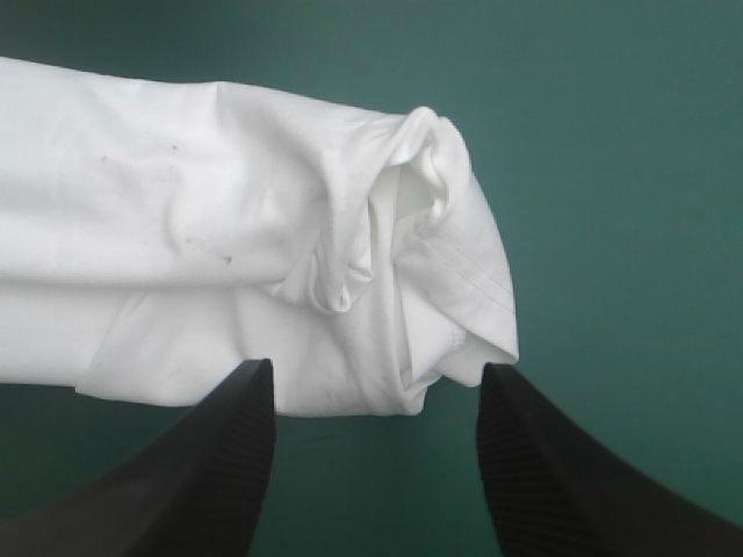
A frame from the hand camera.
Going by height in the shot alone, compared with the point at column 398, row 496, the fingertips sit higher.
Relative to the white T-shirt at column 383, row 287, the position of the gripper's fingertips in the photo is lower.
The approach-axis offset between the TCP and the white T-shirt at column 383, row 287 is 9.2 centimeters.
